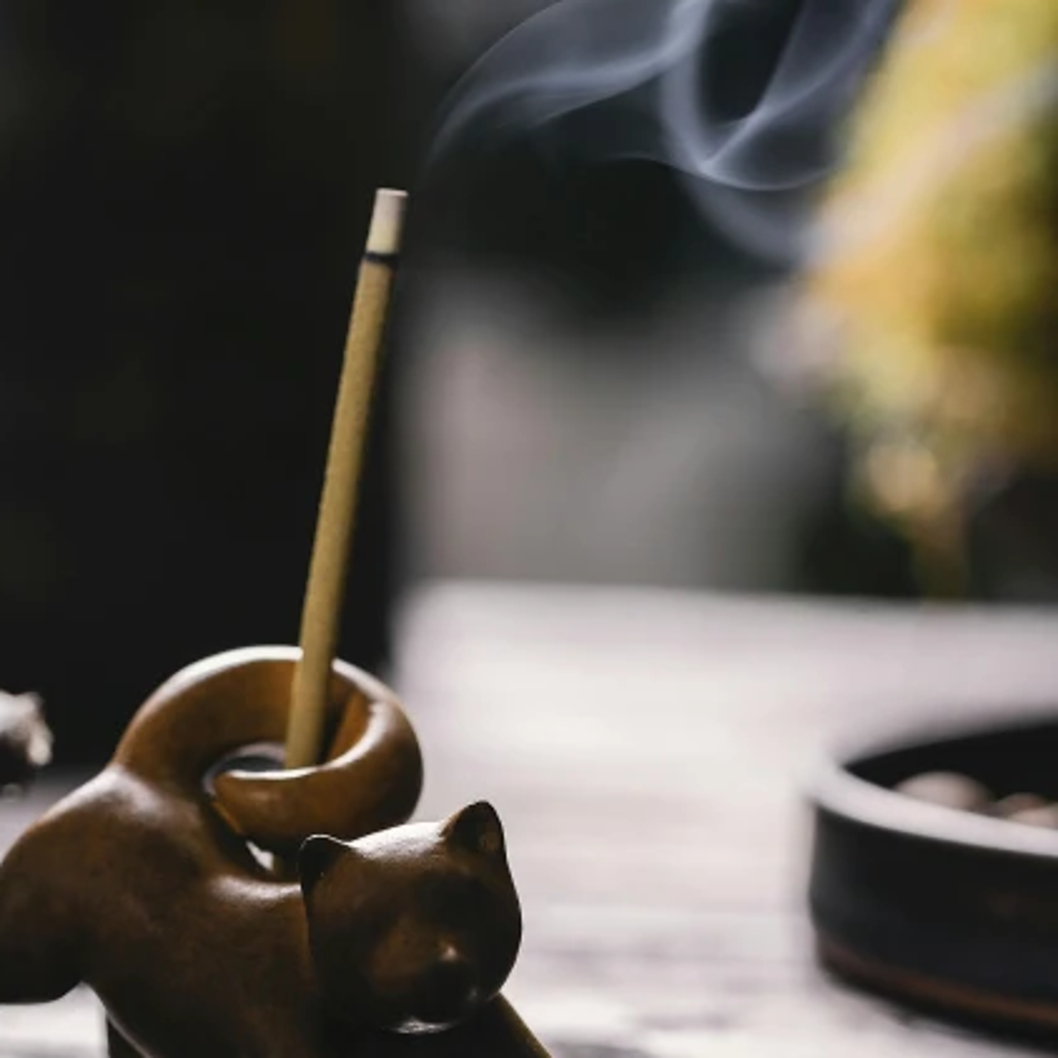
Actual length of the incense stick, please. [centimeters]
Approx. 5 cm.

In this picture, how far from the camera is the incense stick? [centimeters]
Approx. 30 cm.

